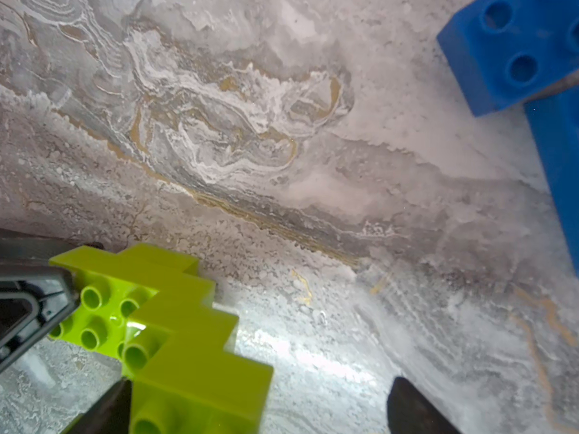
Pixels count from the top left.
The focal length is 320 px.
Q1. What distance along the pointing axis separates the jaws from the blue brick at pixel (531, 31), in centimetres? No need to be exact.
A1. 4 centimetres

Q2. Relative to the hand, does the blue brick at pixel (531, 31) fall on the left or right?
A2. Right

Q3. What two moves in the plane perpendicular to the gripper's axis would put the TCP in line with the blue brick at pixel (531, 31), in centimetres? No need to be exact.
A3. Right 8 centimetres / up 9 centimetres

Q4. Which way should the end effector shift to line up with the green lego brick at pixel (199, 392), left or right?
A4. Left

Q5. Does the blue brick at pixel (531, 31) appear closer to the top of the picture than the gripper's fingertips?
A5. Yes

